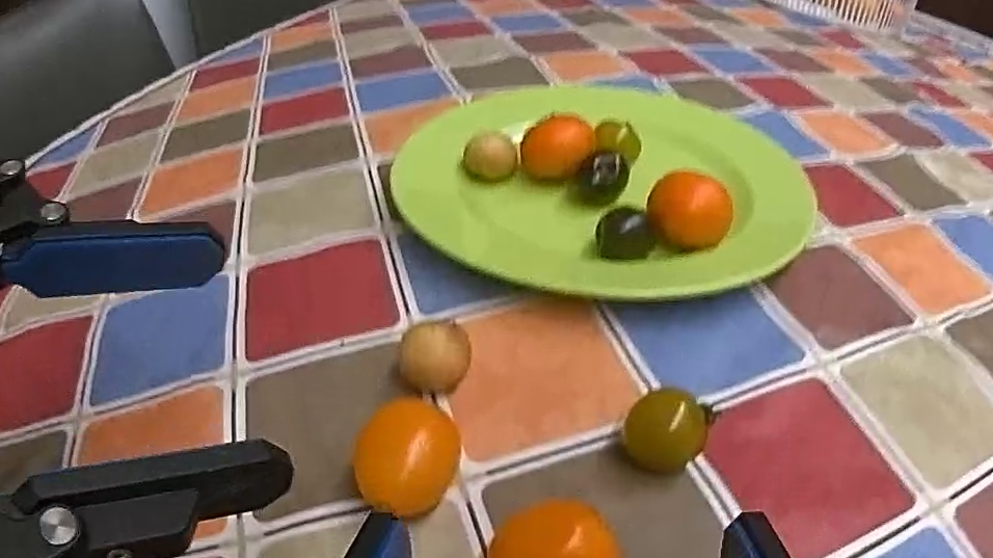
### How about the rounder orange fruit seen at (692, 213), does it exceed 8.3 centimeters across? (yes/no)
no

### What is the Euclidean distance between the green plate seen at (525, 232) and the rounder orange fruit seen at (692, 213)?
around 7.9 centimeters

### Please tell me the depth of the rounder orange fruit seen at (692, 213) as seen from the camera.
around 27.2 centimeters

